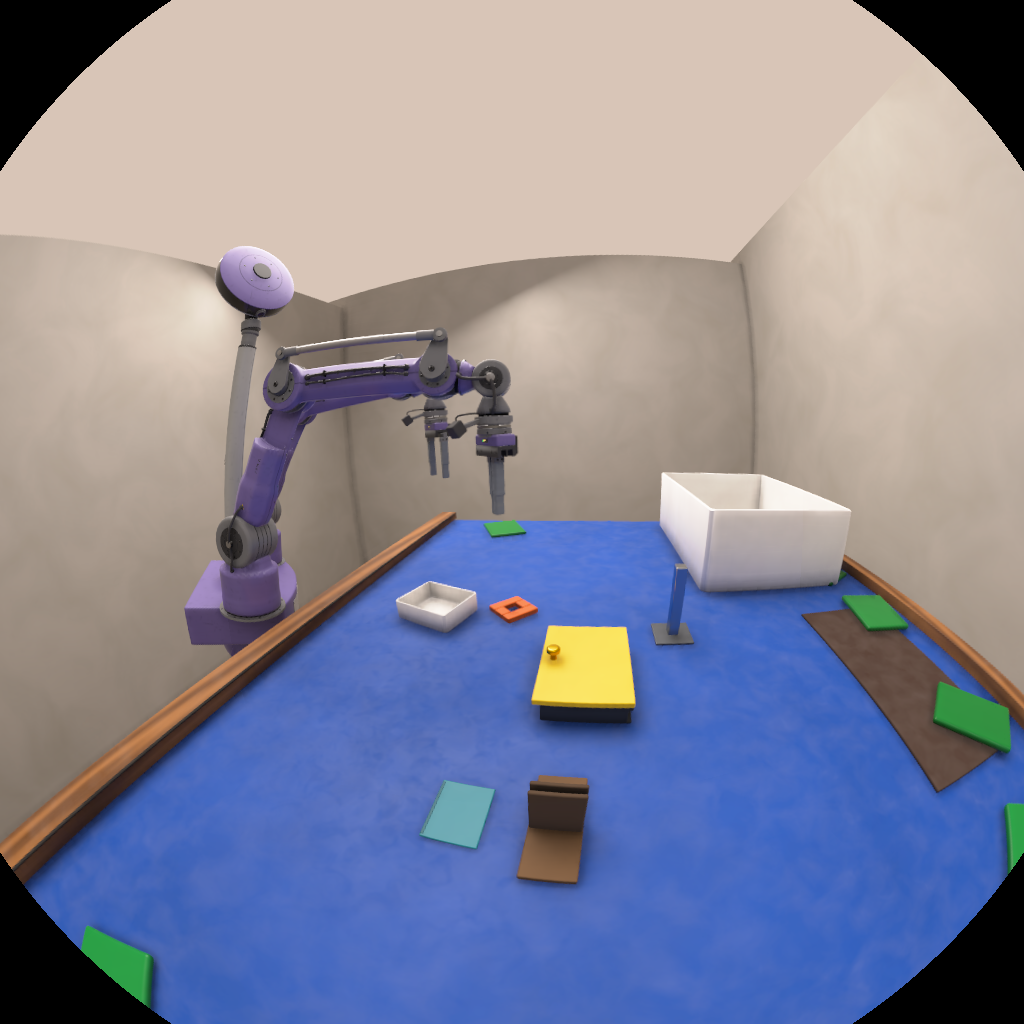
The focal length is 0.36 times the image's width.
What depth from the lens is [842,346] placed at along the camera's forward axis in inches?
41.44

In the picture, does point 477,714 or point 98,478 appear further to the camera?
point 98,478

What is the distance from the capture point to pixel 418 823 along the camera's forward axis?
275mm

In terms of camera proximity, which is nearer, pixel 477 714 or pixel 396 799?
pixel 396 799

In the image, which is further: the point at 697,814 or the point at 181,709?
the point at 181,709

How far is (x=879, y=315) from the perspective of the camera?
0.76 metres

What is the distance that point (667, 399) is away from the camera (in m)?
2.24

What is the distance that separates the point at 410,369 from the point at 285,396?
26.0cm

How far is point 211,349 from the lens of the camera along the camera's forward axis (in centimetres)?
139.6

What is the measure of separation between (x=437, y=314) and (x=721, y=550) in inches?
97.46

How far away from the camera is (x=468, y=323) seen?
2370 mm

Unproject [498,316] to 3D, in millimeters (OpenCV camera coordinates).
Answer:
(-93, -1351, 2319)

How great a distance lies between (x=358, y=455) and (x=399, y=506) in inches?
21.37

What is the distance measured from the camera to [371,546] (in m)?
2.96

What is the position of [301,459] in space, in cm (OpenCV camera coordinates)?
(-144.3, -36.0, 224.4)

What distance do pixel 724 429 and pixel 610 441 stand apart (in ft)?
2.68

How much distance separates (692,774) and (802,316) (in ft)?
6.93

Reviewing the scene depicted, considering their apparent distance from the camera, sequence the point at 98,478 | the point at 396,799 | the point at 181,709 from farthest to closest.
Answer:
the point at 98,478 → the point at 181,709 → the point at 396,799

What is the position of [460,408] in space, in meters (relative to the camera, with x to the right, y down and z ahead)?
(-0.364, -0.731, 2.533)

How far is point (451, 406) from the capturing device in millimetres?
2542

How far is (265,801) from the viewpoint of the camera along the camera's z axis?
26.2 centimetres

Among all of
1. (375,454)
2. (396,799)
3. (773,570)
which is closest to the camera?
(396,799)

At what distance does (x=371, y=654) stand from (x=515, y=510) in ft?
6.85
